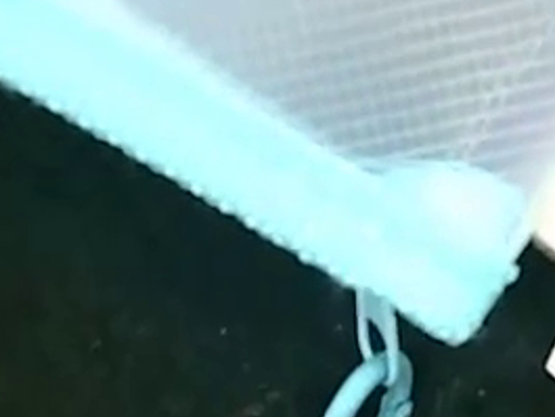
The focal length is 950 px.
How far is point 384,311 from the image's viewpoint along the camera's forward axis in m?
0.128

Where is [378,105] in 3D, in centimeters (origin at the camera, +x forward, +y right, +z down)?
(12.4, 1.3, -1.3)

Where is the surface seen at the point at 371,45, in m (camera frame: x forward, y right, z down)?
(0.124, 0.012, -0.021)

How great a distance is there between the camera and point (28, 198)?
5.06 inches

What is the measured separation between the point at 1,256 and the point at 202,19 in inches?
1.60

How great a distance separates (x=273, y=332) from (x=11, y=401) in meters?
0.037

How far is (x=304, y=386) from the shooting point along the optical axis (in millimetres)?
130

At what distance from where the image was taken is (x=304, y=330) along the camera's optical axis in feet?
0.426

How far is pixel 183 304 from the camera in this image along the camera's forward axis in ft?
0.426

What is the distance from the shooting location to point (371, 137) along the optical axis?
12.3cm

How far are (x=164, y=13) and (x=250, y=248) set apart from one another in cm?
3.1

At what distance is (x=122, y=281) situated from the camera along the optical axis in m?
0.130

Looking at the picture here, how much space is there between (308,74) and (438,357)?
43mm

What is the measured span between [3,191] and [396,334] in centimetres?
5.5

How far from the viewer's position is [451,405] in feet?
0.404

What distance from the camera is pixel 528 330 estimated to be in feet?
0.426

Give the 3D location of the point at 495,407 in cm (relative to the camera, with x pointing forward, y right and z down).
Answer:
(12.0, 2.8, 2.6)
